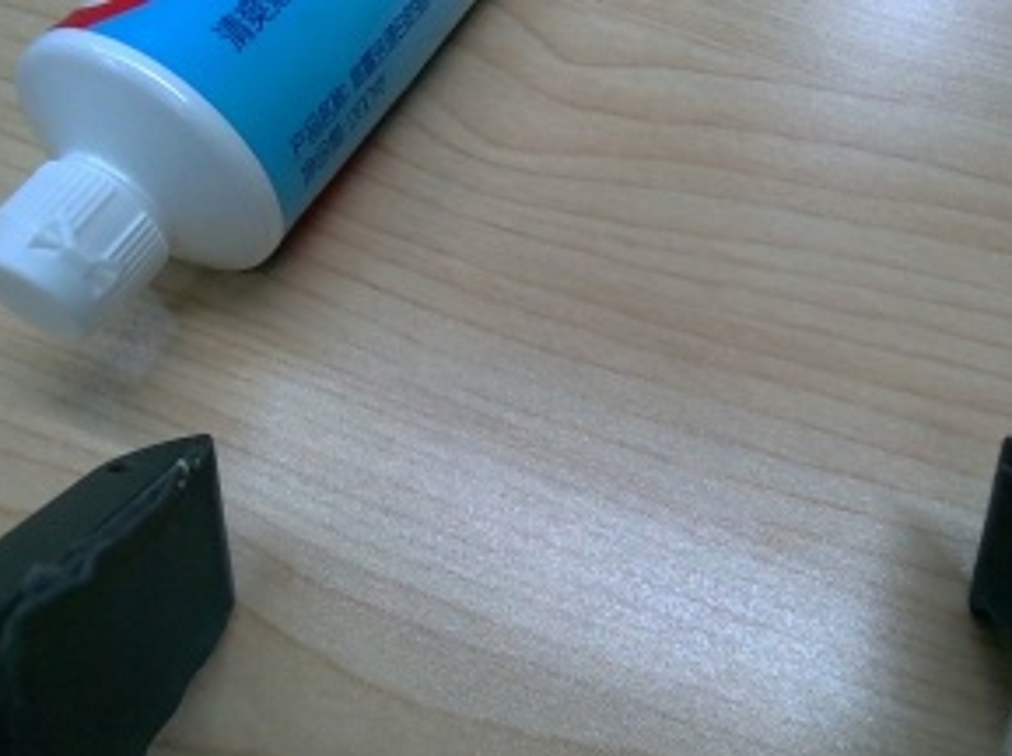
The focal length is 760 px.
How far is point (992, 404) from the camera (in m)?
0.111
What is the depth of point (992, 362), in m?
0.114
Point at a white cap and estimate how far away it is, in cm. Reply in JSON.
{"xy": [71, 243], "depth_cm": 9.1}
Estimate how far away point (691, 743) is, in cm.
9.1
